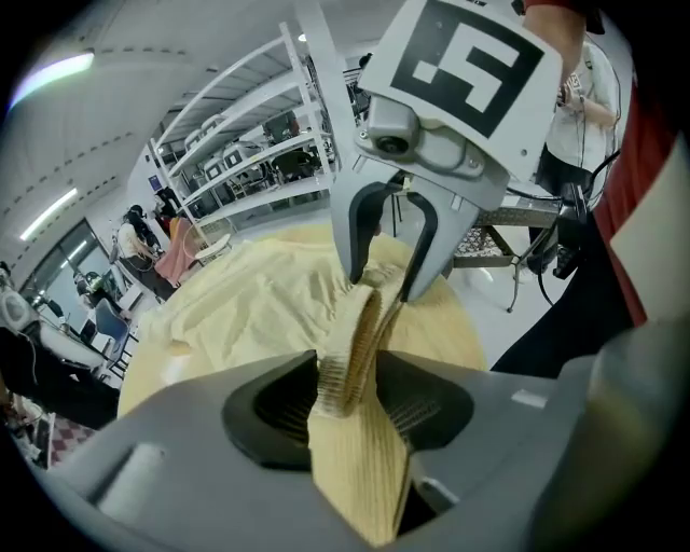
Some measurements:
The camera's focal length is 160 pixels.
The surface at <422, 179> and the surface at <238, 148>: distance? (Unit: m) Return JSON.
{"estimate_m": 1.955}
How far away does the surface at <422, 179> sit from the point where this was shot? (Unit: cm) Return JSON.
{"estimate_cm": 9.4}
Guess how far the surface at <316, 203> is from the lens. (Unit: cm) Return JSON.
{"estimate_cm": 203.9}
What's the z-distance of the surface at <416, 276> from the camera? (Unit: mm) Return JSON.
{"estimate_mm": 117}
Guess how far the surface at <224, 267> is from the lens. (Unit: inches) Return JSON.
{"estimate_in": 11.9}
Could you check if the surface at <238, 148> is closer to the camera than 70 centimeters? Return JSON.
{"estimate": false}
